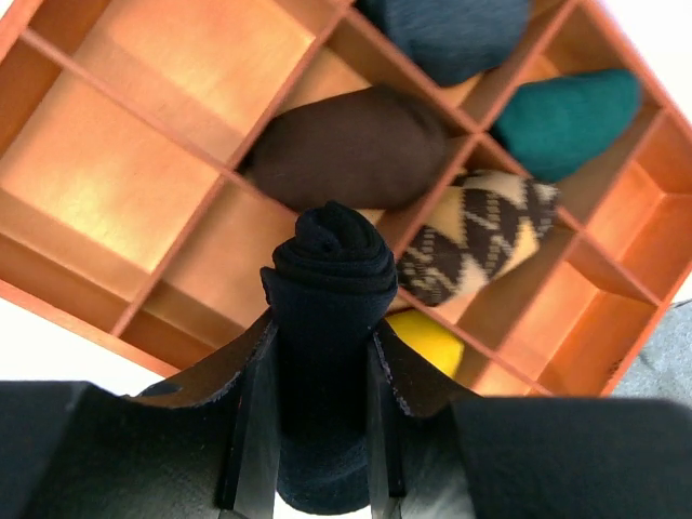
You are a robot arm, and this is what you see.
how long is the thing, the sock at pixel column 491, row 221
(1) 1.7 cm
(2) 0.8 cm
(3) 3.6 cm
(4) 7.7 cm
4
